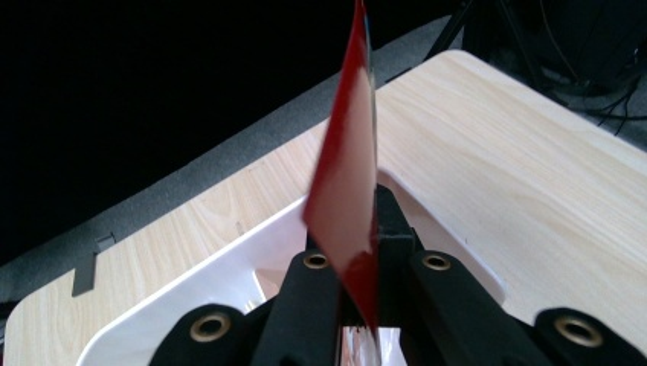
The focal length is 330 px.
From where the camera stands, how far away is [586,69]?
103.9 centimetres

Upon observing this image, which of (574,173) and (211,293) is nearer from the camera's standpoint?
(211,293)

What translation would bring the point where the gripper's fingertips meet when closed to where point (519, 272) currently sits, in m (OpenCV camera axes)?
(0.149, 0.062, 0.151)

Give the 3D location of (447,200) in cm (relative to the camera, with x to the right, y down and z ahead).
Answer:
(11.8, 1.6, 31.1)

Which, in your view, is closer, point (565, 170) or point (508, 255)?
point (508, 255)

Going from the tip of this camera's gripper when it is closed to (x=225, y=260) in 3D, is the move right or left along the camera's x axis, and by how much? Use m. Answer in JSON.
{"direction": "left", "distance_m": 0.076}

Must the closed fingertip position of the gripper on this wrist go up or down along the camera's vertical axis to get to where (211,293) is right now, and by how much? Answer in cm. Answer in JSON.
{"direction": "down", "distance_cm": 7.2}

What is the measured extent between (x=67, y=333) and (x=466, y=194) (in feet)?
1.338

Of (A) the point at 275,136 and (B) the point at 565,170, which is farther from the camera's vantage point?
(A) the point at 275,136

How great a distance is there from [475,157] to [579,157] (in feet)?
0.292

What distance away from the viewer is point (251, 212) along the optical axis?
0.355 m

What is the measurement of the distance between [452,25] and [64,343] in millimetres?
1258

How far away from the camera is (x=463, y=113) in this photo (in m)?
0.364

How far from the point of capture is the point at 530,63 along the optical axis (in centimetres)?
109.7

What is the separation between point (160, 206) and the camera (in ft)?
4.051

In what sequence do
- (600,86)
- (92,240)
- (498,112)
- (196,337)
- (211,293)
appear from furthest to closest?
(92,240)
(600,86)
(498,112)
(211,293)
(196,337)

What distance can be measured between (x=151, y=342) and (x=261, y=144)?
107.1cm

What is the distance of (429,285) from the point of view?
2.53 inches

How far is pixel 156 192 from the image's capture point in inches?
49.63

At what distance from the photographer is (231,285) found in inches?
9.79

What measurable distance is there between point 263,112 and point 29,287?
3.453 feet

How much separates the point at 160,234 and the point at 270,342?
1.174 feet

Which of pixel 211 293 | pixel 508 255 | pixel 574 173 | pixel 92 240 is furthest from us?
pixel 92 240

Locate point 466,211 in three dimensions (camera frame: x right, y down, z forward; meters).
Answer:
(0.131, 0.025, 0.302)

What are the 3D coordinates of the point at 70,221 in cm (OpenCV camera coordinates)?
(-85.6, 13.0, 111.9)

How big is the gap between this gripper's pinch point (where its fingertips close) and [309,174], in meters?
0.254

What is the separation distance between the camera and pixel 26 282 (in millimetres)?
1195
